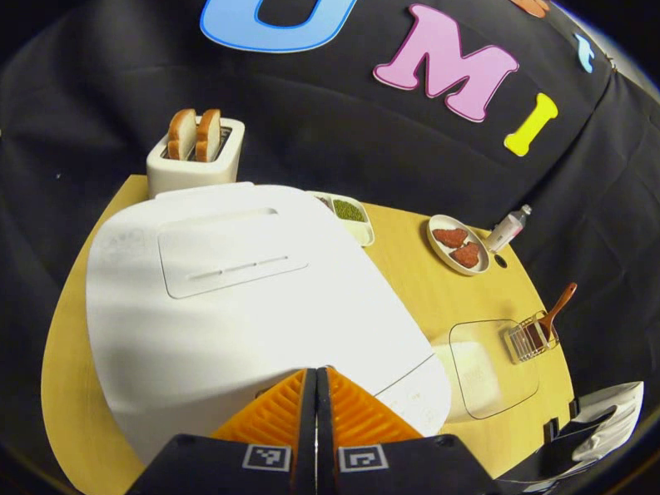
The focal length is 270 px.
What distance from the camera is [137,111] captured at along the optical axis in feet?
1.272

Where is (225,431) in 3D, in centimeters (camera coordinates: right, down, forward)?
(-4.0, 8.2, 7.5)

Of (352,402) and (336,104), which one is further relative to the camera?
(336,104)

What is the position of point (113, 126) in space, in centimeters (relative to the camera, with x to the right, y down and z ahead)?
(-48.0, -32.4, 39.2)

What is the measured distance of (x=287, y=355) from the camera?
14.7 cm

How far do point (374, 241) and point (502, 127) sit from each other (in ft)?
1.878

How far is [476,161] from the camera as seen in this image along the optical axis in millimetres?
684

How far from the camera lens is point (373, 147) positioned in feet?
2.004

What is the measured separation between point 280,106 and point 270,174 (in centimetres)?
19.8

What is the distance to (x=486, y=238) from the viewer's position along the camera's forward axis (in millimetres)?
826

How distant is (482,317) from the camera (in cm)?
51.6

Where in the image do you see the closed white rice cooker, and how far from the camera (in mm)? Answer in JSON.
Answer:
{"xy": [245, 288], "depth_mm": 171}

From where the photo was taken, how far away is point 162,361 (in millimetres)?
119

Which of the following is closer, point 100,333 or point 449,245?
point 100,333

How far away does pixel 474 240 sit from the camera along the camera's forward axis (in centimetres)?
72.9

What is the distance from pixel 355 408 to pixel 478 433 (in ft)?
1.523

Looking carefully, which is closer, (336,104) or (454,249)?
(336,104)

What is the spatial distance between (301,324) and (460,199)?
822 mm
